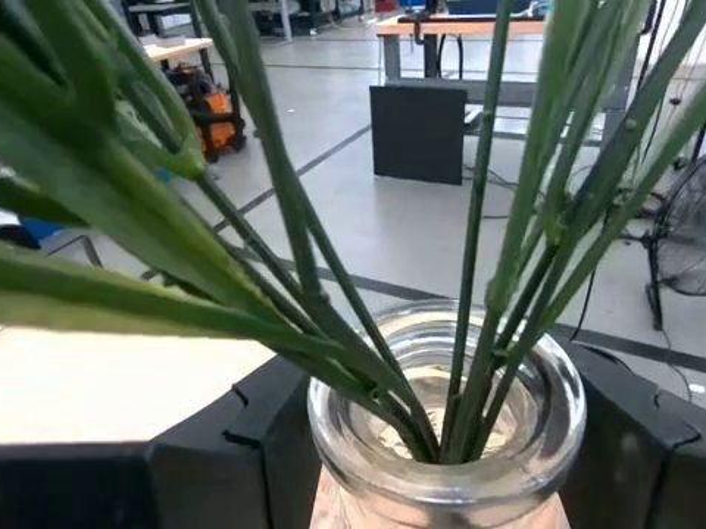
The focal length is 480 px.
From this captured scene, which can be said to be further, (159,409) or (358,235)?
(358,235)

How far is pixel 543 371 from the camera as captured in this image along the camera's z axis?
87mm

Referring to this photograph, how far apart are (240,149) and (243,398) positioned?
3559mm

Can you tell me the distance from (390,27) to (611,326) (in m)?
1.688

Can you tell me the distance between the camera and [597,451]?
0.072 metres

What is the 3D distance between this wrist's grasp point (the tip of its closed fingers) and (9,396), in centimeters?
50.3

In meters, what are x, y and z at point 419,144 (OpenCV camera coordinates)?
(0.375, -0.665, 2.637)

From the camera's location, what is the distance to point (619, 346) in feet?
5.090

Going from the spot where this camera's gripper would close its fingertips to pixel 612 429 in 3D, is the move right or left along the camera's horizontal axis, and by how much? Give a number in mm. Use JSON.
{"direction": "right", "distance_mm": 21}

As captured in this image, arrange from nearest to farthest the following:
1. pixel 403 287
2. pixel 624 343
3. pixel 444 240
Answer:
pixel 624 343 → pixel 403 287 → pixel 444 240

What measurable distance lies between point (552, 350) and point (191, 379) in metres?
0.426

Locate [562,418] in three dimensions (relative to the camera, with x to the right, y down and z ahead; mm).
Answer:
(34, 25, 75)

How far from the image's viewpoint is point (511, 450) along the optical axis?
72mm

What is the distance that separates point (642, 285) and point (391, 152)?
4.919 feet

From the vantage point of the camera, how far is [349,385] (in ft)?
0.241

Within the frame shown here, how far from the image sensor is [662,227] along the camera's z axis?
1650 millimetres

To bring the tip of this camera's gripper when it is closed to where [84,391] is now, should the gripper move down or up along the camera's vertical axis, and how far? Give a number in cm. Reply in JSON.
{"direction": "down", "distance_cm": 10.1}

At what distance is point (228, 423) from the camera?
6.4 centimetres

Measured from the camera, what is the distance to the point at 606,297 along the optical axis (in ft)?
5.764

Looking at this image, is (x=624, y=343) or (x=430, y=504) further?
(x=624, y=343)

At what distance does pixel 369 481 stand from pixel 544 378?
38 mm

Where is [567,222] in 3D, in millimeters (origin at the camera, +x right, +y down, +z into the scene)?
(29, -6, 63)

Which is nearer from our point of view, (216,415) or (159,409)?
(216,415)

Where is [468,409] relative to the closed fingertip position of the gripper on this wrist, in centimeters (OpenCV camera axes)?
(0.3, 0.5, -2.8)

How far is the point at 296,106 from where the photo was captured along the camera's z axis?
13.429 ft

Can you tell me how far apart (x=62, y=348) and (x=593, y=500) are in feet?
1.833

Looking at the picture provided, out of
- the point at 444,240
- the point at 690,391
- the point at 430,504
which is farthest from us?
the point at 444,240
